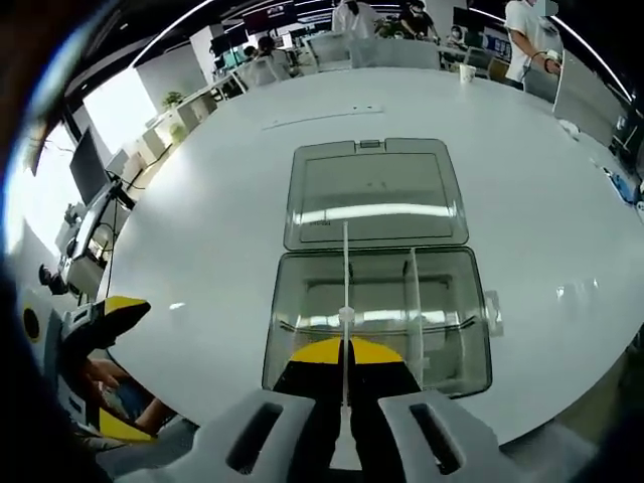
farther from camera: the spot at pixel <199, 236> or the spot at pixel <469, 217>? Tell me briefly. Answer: The spot at pixel <199, 236>, by depth.
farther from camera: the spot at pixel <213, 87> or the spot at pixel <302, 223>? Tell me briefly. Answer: The spot at pixel <213, 87>, by depth.
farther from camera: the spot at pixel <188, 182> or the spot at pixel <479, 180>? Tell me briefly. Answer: The spot at pixel <188, 182>, by depth.
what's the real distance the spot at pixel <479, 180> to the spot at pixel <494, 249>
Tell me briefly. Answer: Around 118 mm, point to point.
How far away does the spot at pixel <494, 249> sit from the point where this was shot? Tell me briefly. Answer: Depth: 192 mm.
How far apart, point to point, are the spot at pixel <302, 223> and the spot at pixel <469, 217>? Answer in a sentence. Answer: I'd say 194 mm.
